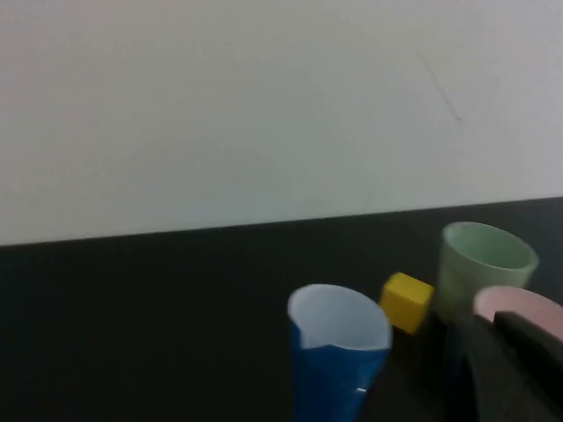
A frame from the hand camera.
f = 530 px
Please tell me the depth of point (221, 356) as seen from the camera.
Somewhere near 17.3 inches.

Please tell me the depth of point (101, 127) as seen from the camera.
Somewhere near 20.9 inches.

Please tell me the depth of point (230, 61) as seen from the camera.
Somewhere near 21.6 inches.

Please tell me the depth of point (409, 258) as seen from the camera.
Somewhere near 24.8 inches.

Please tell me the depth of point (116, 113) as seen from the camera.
Somewhere near 20.8 inches.

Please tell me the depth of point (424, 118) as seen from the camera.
Somewhere near 26.9 inches.

